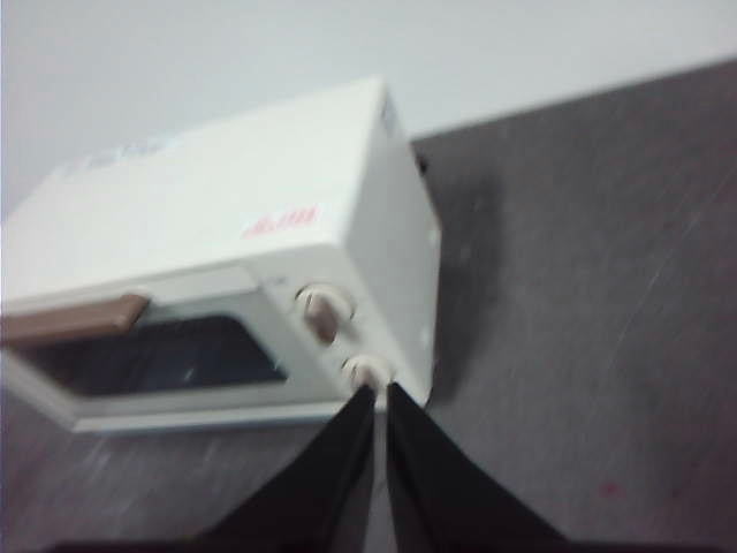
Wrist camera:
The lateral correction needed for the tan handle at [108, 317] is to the left.
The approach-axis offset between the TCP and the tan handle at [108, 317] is 187 millimeters.
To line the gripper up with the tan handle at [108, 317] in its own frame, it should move 166 millimeters left and 69 millimeters down.
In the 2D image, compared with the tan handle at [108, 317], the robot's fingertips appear lower.
